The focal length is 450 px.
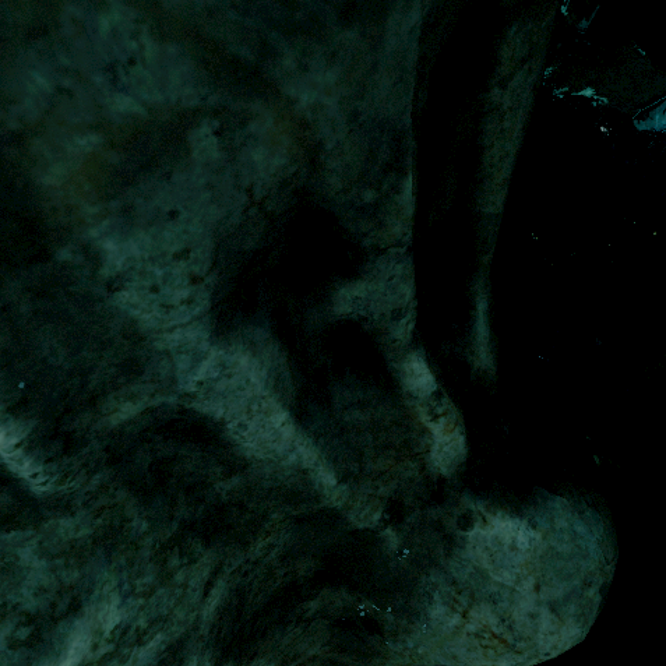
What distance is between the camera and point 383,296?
1196 millimetres

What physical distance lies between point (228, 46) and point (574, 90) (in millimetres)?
4620

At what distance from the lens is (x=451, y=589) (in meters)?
1.67

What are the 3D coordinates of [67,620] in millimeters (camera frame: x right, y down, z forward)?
(-583, 630, 1060)

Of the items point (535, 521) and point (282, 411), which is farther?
point (535, 521)

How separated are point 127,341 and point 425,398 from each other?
3.19 ft

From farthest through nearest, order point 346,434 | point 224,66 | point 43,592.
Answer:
point 346,434 > point 43,592 > point 224,66

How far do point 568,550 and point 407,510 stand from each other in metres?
0.60

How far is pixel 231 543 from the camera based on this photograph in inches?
55.3

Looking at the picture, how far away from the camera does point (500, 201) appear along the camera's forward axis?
1.41 metres

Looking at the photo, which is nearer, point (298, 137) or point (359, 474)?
point (298, 137)

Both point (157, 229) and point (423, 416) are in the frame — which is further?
point (423, 416)

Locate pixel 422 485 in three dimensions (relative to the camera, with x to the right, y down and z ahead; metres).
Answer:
(0.33, 0.56, 1.69)

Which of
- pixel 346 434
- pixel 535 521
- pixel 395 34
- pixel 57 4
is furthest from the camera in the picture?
pixel 535 521

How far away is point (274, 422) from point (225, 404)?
17 centimetres

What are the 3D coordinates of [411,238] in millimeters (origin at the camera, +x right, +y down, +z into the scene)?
(200, -243, 1113)

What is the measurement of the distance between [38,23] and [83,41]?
0.15 feet

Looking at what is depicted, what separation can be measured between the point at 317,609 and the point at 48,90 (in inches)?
76.6

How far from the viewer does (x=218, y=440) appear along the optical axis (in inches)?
48.1

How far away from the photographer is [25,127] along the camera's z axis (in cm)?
53

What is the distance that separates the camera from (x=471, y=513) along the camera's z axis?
5.40 feet

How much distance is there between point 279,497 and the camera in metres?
1.43

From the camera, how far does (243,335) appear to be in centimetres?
108
